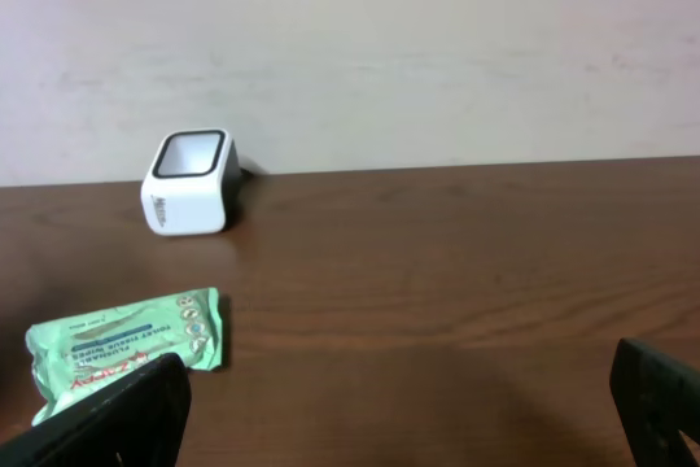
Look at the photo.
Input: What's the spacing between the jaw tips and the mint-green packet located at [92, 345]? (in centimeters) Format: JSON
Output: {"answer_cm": 28.4}
